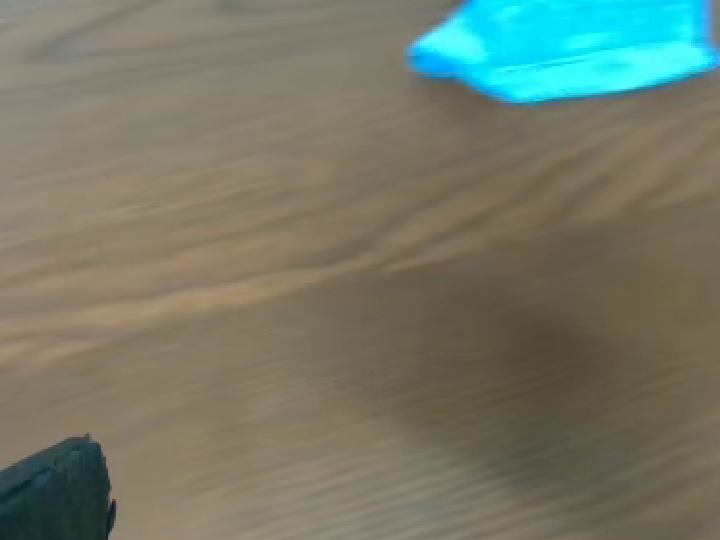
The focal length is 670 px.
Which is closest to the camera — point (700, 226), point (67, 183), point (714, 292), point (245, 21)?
point (714, 292)

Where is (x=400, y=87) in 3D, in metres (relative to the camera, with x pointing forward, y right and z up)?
(0.435, 0.027, 0.119)

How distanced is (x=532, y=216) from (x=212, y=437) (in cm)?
20.3

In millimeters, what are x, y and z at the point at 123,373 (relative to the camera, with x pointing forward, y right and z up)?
(348, -116, -51)

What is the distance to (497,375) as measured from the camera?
0.323 meters

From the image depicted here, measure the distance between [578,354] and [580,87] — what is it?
0.179 meters

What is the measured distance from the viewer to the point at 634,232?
14.02 inches

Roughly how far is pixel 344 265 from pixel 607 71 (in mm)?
208

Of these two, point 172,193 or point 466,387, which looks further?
point 172,193

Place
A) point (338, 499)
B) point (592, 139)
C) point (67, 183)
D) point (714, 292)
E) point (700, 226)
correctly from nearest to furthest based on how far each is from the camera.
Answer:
point (338, 499)
point (714, 292)
point (700, 226)
point (592, 139)
point (67, 183)

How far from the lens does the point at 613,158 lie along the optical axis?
38.5cm

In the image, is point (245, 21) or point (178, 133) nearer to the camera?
point (178, 133)

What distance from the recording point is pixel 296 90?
444 millimetres

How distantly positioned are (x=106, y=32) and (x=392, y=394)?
0.348 metres

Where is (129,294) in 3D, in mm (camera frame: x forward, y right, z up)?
(373, -122, -13)

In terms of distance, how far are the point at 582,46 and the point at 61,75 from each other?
0.351 m

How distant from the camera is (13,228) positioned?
16.02 inches

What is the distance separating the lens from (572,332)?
0.330 m

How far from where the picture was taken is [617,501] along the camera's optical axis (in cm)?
28.5

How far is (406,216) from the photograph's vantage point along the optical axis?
380 mm

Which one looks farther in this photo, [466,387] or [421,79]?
[421,79]

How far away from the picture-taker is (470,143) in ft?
1.323

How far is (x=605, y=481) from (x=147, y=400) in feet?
0.717
